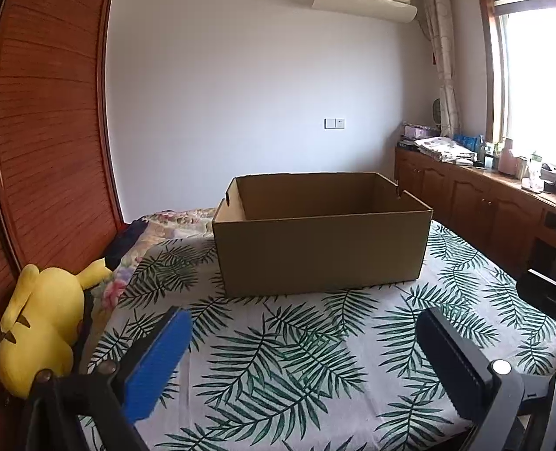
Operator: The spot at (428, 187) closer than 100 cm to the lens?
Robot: no
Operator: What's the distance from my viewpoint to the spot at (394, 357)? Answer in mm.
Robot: 258 mm
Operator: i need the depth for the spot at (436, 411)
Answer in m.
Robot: 0.181 m
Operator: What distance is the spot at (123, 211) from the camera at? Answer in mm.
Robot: 2168 mm
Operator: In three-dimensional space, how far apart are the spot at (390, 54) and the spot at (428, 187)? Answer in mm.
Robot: 1233 mm
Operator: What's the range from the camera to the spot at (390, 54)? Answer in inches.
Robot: 73.2 in
